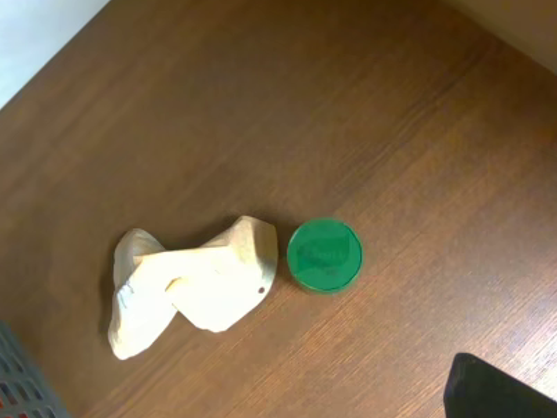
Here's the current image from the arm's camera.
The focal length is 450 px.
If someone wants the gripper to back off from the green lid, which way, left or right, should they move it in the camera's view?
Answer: left
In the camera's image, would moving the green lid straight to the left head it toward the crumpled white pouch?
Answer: yes
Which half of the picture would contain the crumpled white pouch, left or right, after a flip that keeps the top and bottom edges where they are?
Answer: right
